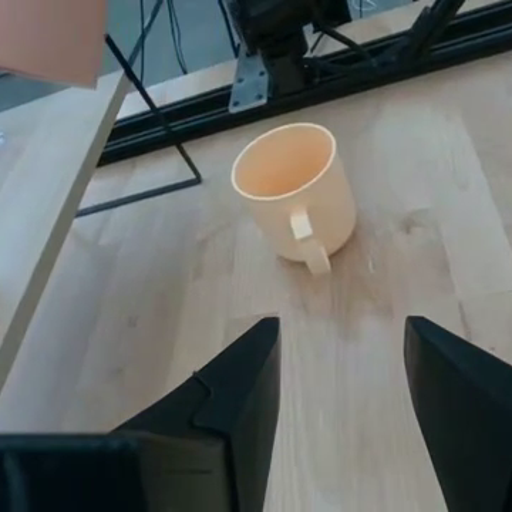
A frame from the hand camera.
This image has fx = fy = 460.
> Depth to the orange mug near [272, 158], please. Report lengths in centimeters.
39.2 cm
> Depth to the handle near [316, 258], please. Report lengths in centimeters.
34.1 cm
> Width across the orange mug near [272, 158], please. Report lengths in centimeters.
7.8 cm
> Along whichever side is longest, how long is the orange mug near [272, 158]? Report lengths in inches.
4.4 in
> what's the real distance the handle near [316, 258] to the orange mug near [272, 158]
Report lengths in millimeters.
105 mm
